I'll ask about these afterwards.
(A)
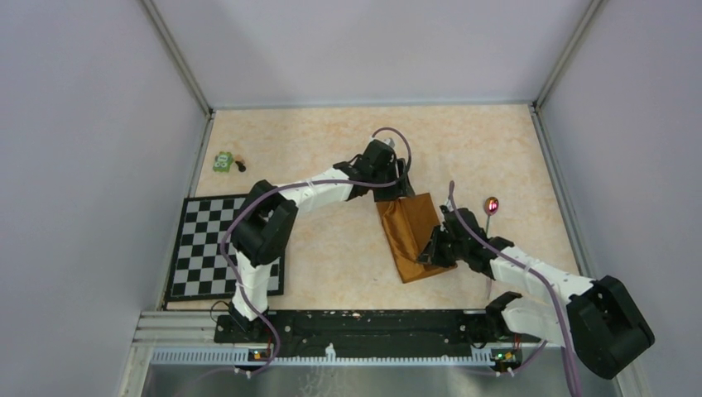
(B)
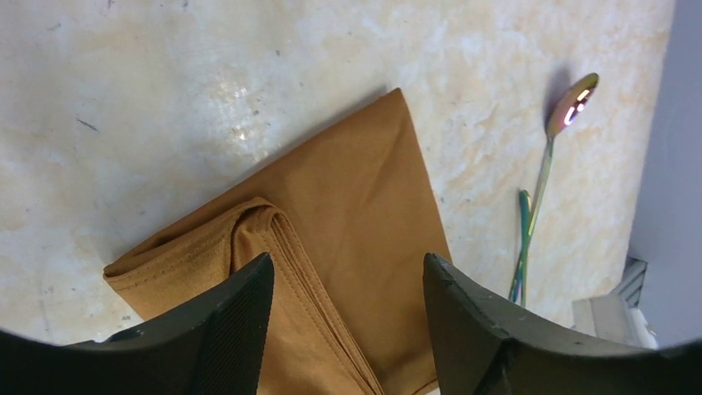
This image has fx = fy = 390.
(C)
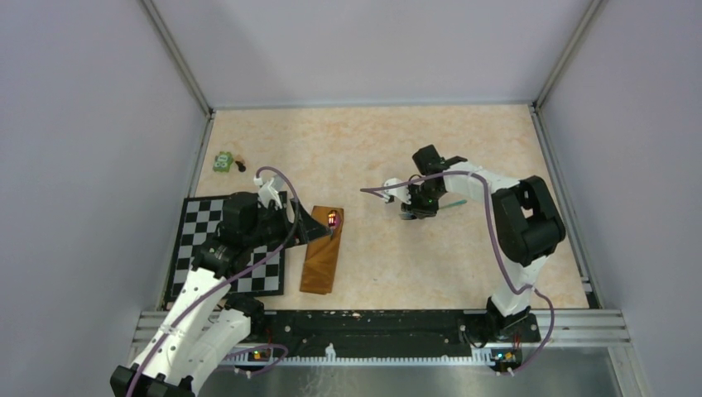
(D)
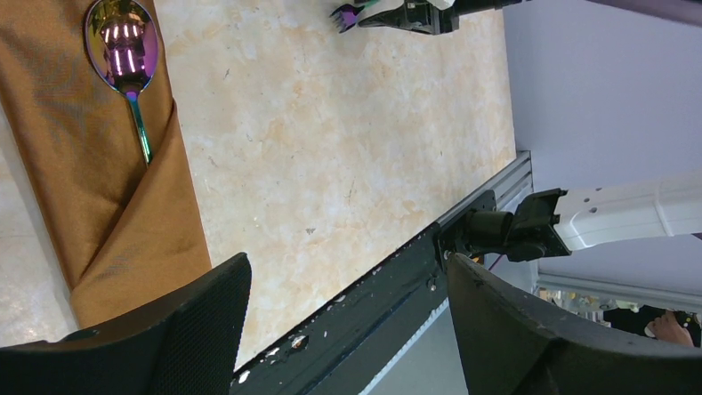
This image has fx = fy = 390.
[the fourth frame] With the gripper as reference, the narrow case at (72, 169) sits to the left.
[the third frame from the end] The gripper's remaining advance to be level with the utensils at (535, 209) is 14.3 cm.
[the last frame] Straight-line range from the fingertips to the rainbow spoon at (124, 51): 19.1 cm.
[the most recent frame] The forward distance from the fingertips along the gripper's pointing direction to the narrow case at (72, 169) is 7.8 cm.
